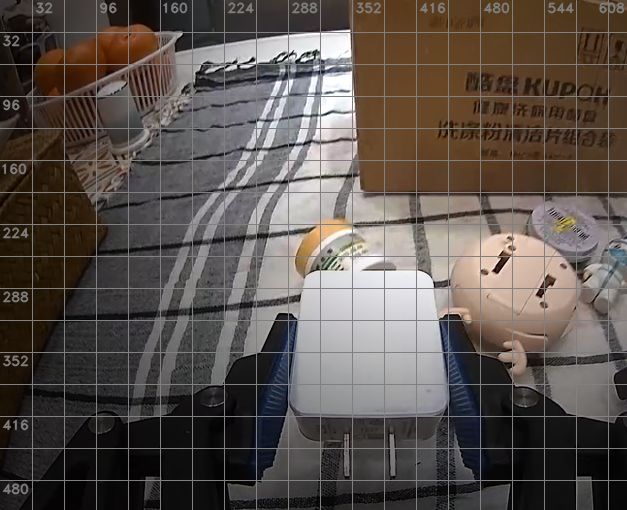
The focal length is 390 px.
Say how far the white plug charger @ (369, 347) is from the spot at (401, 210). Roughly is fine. Roughly 0.17 m
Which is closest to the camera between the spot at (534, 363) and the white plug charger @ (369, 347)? The white plug charger @ (369, 347)
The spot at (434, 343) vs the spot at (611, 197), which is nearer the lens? The spot at (434, 343)
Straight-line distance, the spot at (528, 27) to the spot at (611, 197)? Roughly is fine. Roughly 0.16 m
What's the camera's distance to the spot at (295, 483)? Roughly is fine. Roughly 0.15 m
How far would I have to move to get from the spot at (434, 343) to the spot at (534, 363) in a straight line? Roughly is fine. Roughly 0.10 m
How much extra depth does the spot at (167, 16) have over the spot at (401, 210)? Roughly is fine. Roughly 1.17 m
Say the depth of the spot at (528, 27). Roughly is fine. Roughly 0.17 m
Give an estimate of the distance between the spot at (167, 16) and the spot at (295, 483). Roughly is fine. Roughly 1.85 m
